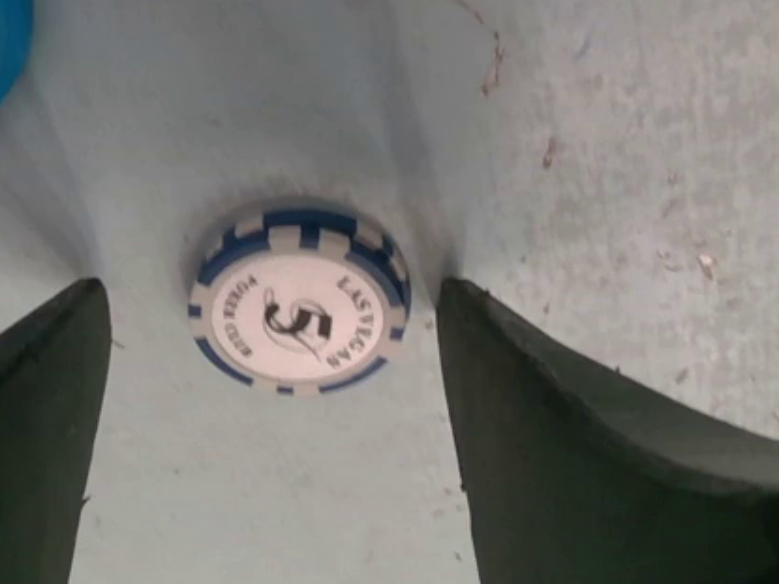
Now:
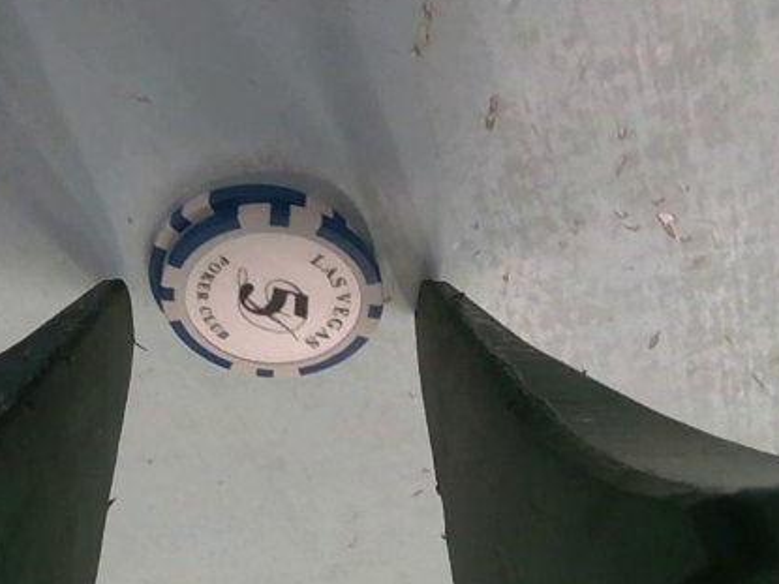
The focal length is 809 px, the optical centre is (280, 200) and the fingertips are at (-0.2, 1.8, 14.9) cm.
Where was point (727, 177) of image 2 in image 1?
[768, 224]
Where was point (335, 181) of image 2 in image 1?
[386, 209]
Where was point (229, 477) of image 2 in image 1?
[251, 491]
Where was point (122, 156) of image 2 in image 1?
[185, 176]
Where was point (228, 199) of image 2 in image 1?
[273, 222]
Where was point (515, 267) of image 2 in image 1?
[556, 300]
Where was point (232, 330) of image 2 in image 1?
[255, 348]
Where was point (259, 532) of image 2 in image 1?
[276, 545]
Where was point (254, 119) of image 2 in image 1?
[317, 147]
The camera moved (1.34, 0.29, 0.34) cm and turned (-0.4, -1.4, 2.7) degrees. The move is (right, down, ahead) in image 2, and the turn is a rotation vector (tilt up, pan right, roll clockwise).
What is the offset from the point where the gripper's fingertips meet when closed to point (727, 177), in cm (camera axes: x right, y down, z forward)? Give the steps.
Match in image 1: (768, 224)
Lens distortion: small
Corrected for the turn = (768, 224) rotated by (0.4, 1.4, -2.7) degrees = (796, 195)
Parallax in x = 796 − 727 = 69 px
Pixels from centre = 796 − 280 = 516 px
Depth = (focal length × move right − pixels from centre × move ahead) ÷ parallax = (809 × 1.34 − 516 × 0.34) ÷ 69 = (1084.06 − 175.44) ÷ 69 = 908.62 ÷ 69 = 13.2 cm
Right of the camera = (x − centre x) × depth ÷ focal length = (727 − 280) × 13.2 ÷ 809 = 7.3 cm
Down from the camera = (y − centre y) × depth ÷ focal length = (177 − 200) × 13.2 ÷ 809 = -0.4 cm
From the fingertips = (right, down, depth) − fingertips = (7.3, -0.4, 13.2) − (-0.2, 1.8, 14.9) = (7.5, -2.2, -1.7) cm
Would closing now pinch that exact spot? no
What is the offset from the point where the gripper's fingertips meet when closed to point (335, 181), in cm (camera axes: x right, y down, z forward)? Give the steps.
Match in image 1: (386, 209)
Lens distortion: small
Corrected for the turn = (386, 209) rotated by (0.4, 1.4, -2.7) degrees = (406, 198)
Parallax in x = 406 − 335 = 71 px
Pixels from centre = 406 − 280 = 126 px
Depth = (focal length × move right − pixels from centre × move ahead) ÷ parallax = (809 × 1.34 − 126 × 0.34) ÷ 71 = (1084.06 − 42.84) ÷ 71 = 1041.22 ÷ 71 = 14.7 cm
Right of the camera = (x − centre x) × depth ÷ focal length = (335 − 280) × 14.7 ÷ 809 = 1.0 cm
Down from the camera = (y − centre y) × depth ÷ focal length = (181 − 200) × 14.7 ÷ 809 = -0.3 cm
From the fingertips = (right, down, depth) − fingertips = (1.0, -0.3, 14.7) − (-0.2, 1.8, 14.9) = (1.2, -2.1, -0.2) cm
Would closing now pinch that exact spot? maybe
